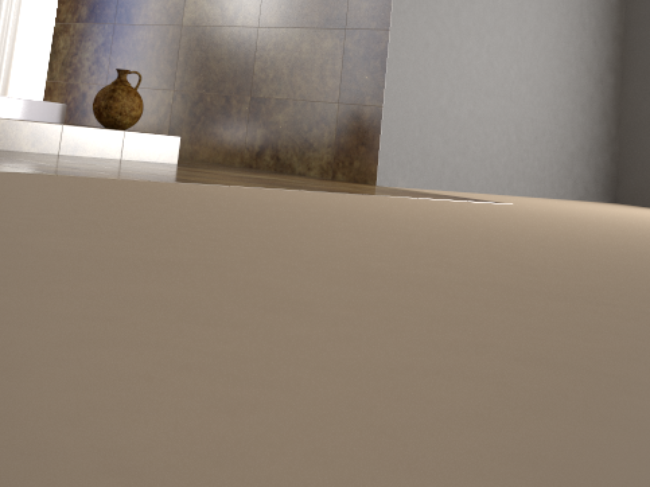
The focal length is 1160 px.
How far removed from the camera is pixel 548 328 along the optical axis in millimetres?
1289

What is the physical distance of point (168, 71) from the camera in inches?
252

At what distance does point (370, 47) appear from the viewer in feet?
18.0

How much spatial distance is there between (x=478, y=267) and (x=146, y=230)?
52 centimetres

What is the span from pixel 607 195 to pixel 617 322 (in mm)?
5924

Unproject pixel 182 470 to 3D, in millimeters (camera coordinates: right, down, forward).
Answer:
(-70, 105, 618)

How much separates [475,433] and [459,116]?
5.24m

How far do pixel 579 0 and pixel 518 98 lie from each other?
2.83 feet

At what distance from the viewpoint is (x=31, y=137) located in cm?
474

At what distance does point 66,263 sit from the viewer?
136 cm

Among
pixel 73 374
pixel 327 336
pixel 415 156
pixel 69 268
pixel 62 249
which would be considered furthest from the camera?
pixel 415 156

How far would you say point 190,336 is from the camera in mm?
988

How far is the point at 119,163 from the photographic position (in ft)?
15.2

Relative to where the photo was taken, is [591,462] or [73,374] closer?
[591,462]

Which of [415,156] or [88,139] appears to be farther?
[415,156]

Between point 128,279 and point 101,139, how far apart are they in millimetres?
3825

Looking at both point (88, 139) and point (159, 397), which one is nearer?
point (159, 397)

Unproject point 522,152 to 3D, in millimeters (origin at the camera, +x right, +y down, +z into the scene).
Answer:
(1062, -479, 6415)

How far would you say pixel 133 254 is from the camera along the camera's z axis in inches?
60.0

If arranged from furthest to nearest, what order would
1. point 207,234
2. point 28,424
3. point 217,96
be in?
point 217,96 → point 207,234 → point 28,424

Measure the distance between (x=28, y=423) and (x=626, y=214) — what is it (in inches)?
195

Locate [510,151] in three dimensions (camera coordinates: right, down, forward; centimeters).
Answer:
(98, -48, 632)

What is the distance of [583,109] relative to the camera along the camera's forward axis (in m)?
6.87
